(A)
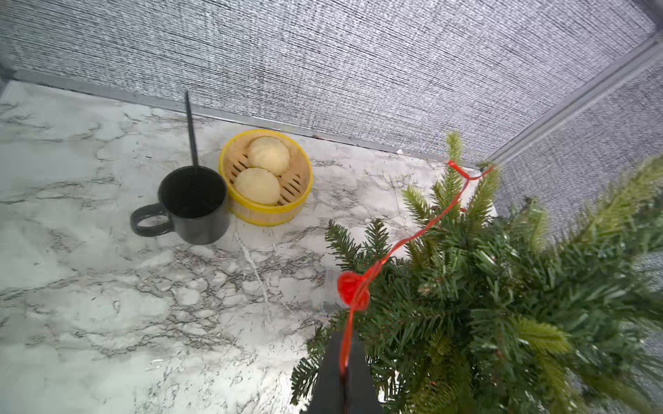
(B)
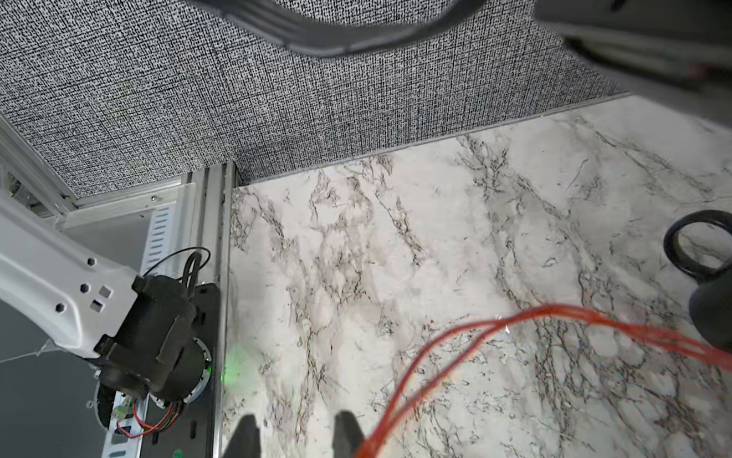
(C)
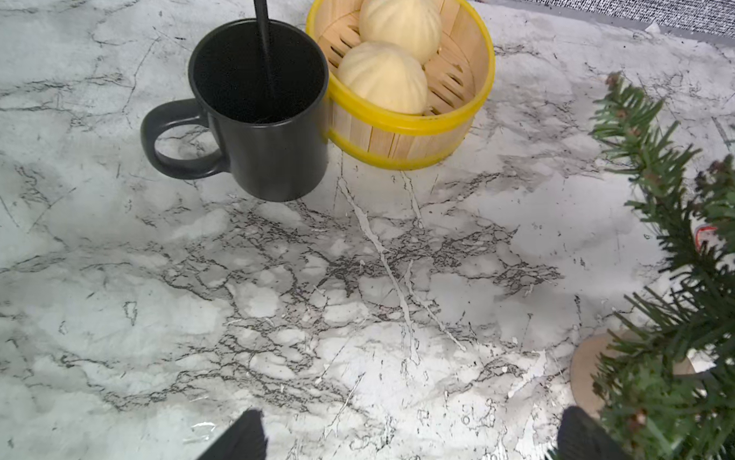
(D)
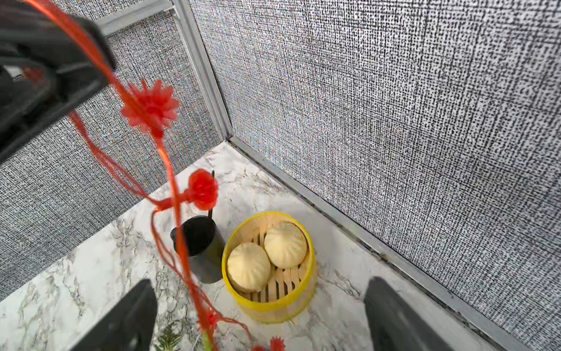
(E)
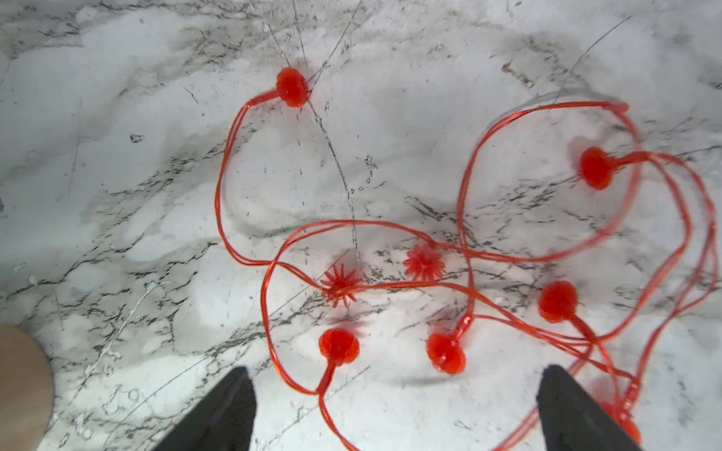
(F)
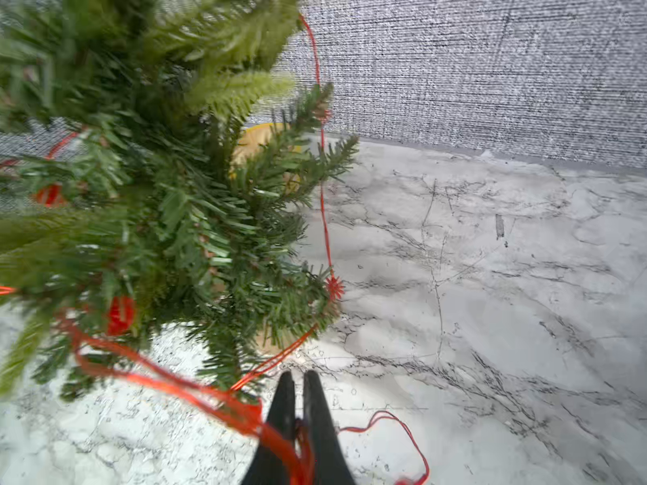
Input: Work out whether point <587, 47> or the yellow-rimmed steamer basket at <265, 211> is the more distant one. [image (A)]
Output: My answer is point <587, 47>.
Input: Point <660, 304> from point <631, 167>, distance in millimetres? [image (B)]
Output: It's about 178 millimeters.
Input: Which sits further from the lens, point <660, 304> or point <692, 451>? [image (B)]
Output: point <660, 304>
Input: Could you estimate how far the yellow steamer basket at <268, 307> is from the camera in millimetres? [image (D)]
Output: 431 millimeters or so.
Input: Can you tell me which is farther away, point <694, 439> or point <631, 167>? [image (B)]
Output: It would be point <631, 167>.
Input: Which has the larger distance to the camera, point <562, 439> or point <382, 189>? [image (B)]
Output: Point <382, 189> lies farther out.
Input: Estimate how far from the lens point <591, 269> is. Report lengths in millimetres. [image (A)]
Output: Approximately 144 millimeters.
